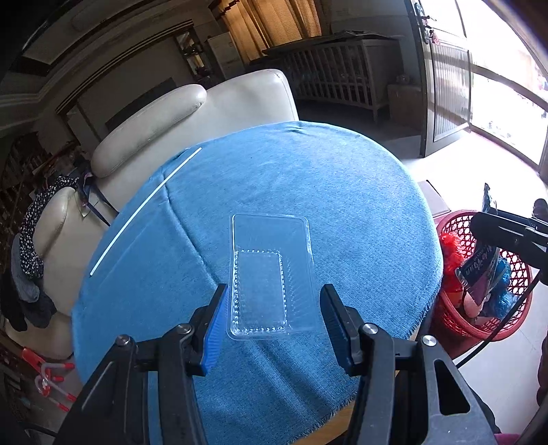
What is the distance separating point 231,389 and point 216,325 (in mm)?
162

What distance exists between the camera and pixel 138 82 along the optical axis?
277.8 centimetres

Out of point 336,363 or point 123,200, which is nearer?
point 336,363

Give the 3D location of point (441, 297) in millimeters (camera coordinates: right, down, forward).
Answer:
(226, 85, 208)

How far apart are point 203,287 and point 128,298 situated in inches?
7.40

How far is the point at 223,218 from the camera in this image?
0.37 metres

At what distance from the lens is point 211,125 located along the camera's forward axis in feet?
2.32

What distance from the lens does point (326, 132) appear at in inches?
18.52

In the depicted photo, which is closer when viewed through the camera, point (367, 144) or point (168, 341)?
point (168, 341)

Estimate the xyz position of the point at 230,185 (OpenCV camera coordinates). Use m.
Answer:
(-0.094, -0.107, 0.441)

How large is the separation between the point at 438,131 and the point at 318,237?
156.2 centimetres

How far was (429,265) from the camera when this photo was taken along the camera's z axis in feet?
0.65

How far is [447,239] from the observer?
0.745ft

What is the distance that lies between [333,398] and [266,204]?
30.5cm

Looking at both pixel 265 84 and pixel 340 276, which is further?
pixel 265 84

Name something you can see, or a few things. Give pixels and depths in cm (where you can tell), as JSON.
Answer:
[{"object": "clear plastic tray", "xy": [271, 274]}, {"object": "carton", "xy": [480, 270]}, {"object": "thin white stick", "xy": [138, 210], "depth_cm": 54.6}, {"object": "cream sofa", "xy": [206, 120], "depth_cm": 68.7}, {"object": "blue tablecloth", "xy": [343, 192], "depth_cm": 32.2}, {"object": "basket", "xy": [456, 315]}]

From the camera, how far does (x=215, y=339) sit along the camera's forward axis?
0.271 ft

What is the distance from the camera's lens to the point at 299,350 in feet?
0.64
